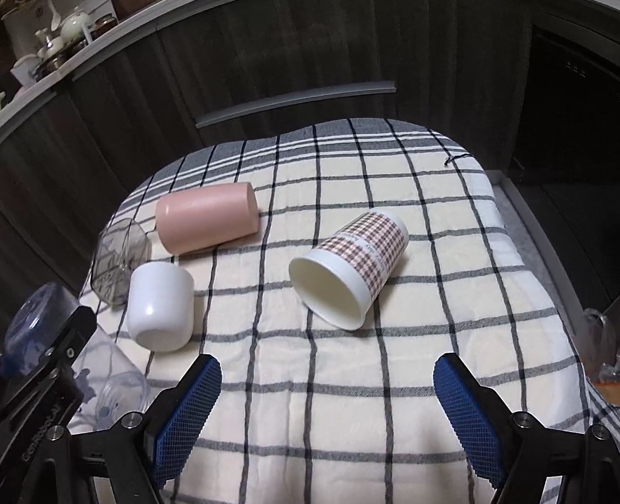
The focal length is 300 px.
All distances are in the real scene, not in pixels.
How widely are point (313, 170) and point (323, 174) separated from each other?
0.056 ft

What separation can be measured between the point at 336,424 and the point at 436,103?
85.8 centimetres

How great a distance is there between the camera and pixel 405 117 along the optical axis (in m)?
0.796

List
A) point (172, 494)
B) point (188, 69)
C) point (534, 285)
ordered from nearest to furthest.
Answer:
point (172, 494), point (534, 285), point (188, 69)

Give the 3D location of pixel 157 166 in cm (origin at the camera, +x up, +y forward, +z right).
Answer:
(29.7, 90.9, -51.6)

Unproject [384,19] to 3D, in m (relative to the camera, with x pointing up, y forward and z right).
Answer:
(0.588, 0.577, 0.173)

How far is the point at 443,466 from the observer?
0.156 metres

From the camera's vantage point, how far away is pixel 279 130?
843 mm

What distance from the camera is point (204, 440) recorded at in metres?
0.200

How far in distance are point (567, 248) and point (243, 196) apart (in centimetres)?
81.8

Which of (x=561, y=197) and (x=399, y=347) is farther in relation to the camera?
(x=561, y=197)

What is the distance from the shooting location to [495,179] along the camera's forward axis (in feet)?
3.045

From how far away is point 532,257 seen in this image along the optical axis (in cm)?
76.9

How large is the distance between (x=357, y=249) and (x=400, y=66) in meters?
0.705

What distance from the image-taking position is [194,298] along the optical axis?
27.4cm

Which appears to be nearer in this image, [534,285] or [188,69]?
[534,285]

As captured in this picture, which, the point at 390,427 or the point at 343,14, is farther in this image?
the point at 343,14

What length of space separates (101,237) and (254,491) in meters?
0.329

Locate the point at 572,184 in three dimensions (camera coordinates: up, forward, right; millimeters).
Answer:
(190, 540, 657)

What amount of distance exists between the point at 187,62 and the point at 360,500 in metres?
0.926

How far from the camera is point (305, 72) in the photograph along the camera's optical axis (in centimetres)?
70.4

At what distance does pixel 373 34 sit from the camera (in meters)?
0.612

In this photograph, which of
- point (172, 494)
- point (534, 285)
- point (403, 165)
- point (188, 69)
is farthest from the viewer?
point (188, 69)
